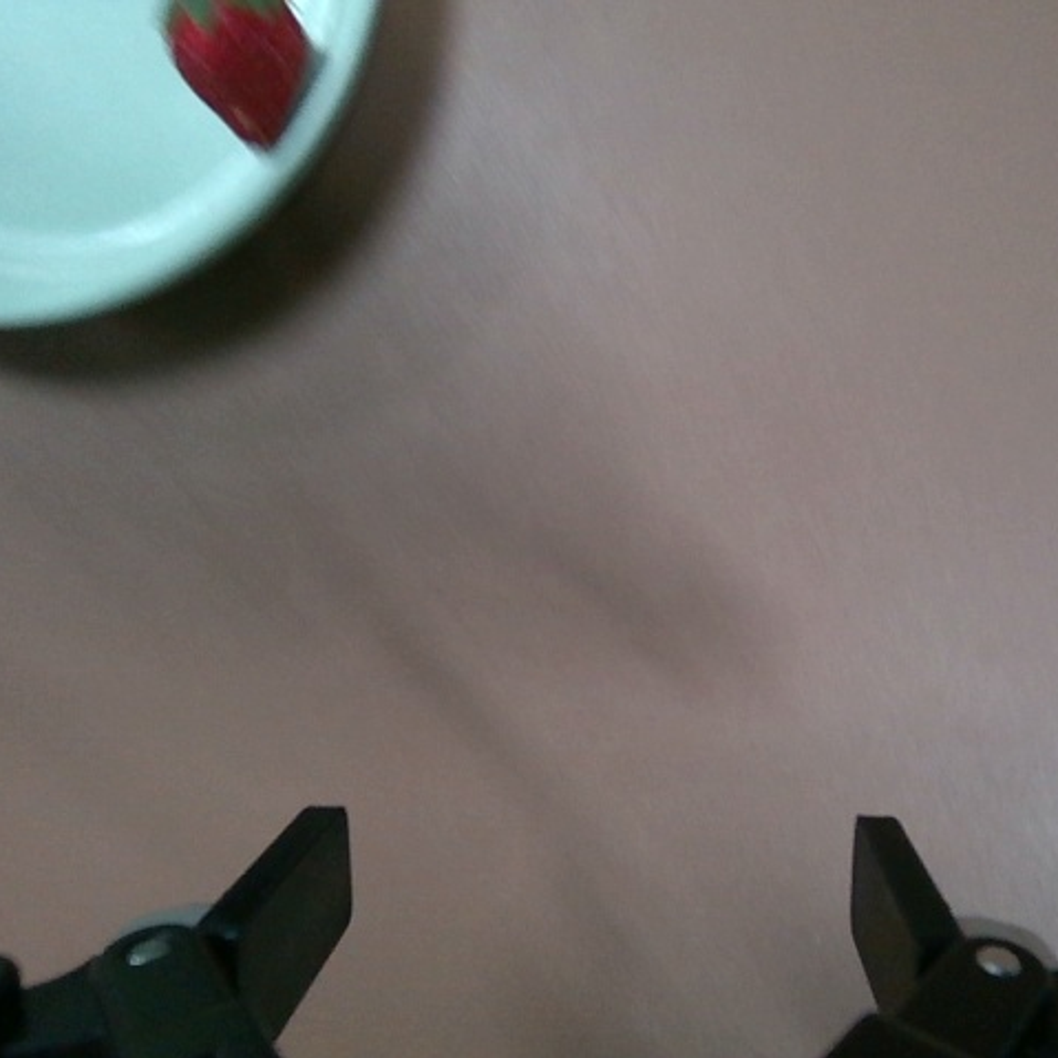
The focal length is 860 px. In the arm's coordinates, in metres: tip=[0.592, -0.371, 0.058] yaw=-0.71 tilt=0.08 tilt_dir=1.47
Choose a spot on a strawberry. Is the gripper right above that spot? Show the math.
Strawberry: at (239, 49)
Where the gripper would land: (628, 772)
Offset right in the picture ≈ -0.085 m
Offset up in the picture ≈ 0.177 m
Picture right, in the arm's axes = (cos(yaw), sin(yaw)) = (cos(-0.71), sin(-0.71)) = (0.758, -0.652)
Picture up, in the arm's axes = (-sin(yaw), cos(yaw)) = (0.652, 0.758)
Move = offset right × picture right + offset up × picture up = -0.085 × (0.758, -0.652) + 0.177 × (0.652, 0.758) = (0.051, 0.190) m
Target = tip + move = (0.592, -0.371) + (0.051, 0.190) = (0.643, -0.181) m
Distance to move = √(0.051² + 0.190²) = 0.197 m
Lined up (within 0.02 m)? 0.197 ≥ 0.02, so no
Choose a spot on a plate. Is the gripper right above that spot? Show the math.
Plate: at (98, 182)
Where the gripper would land: (628, 772)
Offset right in the picture ≈ -0.133 m
Offset up in the picture ≈ 0.156 m
Picture right, in the arm's axes = (cos(yaw), sin(yaw)) = (cos(-0.71), sin(-0.71)) = (0.758, -0.652)
Picture up, in the arm's axes = (-sin(yaw), cos(yaw)) = (0.652, 0.758)
Move = offset right × picture right + offset up × picture up = -0.133 × (0.758, -0.652) + 0.156 × (0.652, 0.758) = (0.001, 0.205) m
Target = tip + move = (0.592, -0.371) + (0.001, 0.205) = (0.593, -0.166) m
Distance to move = √(0.001² + 0.205²) = 0.205 m
Lined up (within 0.02 m)? 0.205 ≥ 0.02, so no
